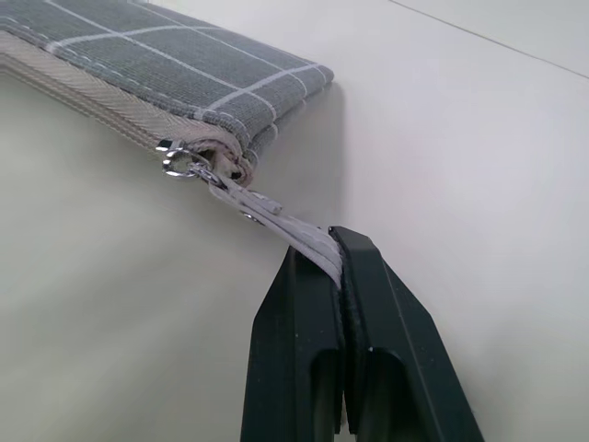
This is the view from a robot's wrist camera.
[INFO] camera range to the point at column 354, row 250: 72 mm
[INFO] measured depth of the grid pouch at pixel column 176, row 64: 109 mm
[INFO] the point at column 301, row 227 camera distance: 75 mm
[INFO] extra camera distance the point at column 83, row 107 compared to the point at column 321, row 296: 32 mm
